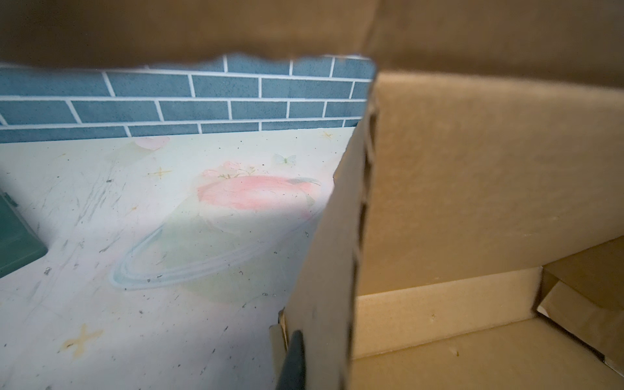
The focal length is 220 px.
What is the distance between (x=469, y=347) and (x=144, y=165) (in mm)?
466

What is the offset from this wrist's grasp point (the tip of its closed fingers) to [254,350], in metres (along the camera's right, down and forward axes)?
(-0.040, 0.056, 0.089)

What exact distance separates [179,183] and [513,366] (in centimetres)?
42.8

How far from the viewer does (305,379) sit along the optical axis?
0.070 meters

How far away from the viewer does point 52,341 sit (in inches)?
6.73

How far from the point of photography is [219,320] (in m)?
0.196

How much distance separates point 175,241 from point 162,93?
0.976ft

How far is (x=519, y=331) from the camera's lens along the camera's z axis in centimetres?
22.4

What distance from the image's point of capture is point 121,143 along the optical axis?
37.3 centimetres

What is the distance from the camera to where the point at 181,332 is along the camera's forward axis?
18.6 centimetres

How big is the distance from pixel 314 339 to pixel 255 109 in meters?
0.483

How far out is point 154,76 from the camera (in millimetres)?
377

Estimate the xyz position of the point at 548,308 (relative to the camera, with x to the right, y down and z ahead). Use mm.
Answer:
(250, 90, 221)

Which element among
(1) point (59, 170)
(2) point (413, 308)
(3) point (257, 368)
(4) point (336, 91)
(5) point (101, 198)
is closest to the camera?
(3) point (257, 368)

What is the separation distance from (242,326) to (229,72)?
0.414m

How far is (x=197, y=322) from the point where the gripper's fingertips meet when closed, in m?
0.141

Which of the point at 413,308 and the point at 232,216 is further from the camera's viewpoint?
the point at 232,216

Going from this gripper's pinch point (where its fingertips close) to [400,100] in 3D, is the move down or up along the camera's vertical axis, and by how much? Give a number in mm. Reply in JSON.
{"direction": "up", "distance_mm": 74}

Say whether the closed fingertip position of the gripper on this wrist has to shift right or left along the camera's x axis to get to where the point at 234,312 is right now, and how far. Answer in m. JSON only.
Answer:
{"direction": "left", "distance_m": 0.063}

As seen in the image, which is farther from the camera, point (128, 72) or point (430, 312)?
point (128, 72)

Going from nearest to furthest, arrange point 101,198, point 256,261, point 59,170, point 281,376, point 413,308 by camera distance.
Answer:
point 281,376 < point 413,308 < point 256,261 < point 101,198 < point 59,170

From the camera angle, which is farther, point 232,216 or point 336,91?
point 336,91

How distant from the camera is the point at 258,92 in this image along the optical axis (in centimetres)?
45.2

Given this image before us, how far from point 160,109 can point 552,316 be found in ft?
2.040

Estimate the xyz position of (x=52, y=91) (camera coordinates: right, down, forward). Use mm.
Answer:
(-396, -182, 345)

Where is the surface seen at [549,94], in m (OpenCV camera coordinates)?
(0.058, -0.026, 0.051)

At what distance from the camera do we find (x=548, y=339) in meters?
0.218
